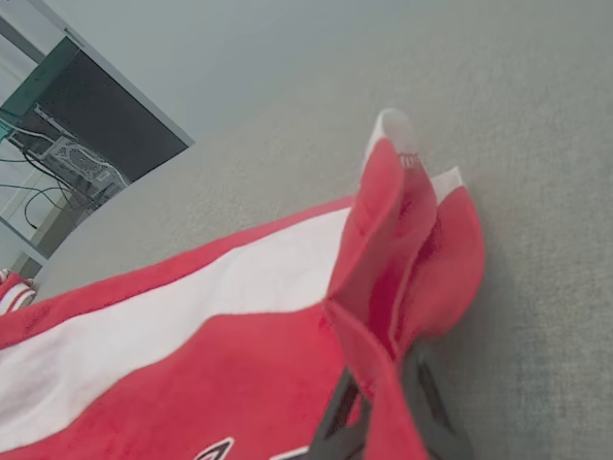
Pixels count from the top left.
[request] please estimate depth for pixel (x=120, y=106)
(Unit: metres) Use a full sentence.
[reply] The z-distance from the camera to pixel (x=120, y=106) is 1.816 m.
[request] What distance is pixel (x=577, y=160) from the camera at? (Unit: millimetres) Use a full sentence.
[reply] Along the camera's viewing axis, pixel (x=577, y=160) is 149 mm out.
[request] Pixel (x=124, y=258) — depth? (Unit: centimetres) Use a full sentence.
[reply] The depth of pixel (x=124, y=258) is 39.9 cm.
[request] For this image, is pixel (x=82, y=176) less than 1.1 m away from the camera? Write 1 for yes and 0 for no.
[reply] 0
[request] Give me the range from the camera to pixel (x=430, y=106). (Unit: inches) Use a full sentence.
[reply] The camera sees pixel (x=430, y=106) at a depth of 9.1 in.
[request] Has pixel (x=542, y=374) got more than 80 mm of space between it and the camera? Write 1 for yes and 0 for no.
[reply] 1
